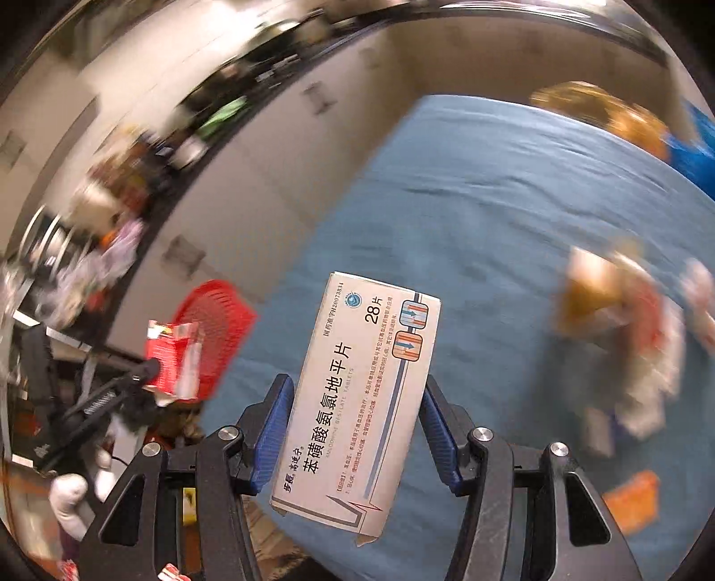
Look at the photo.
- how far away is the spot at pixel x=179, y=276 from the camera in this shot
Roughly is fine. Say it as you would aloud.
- Seventy-seven centimetres.
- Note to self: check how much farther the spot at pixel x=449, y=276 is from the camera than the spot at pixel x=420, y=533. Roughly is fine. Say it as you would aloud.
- Nine centimetres.
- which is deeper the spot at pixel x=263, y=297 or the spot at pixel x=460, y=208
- The spot at pixel x=263, y=297.
